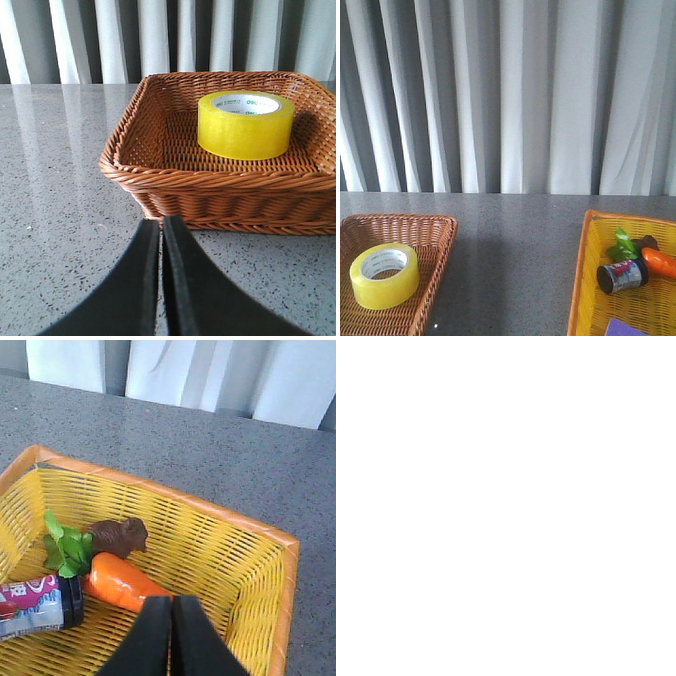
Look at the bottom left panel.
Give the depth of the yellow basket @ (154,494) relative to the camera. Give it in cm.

45.8 centimeters

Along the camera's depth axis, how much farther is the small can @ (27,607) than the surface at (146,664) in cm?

29.5 centimeters

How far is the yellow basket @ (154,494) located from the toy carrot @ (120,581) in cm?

10.1 centimeters

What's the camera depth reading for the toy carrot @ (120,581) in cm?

39.9 centimeters

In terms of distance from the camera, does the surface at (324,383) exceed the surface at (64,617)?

Yes

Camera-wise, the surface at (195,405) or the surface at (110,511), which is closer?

The surface at (110,511)

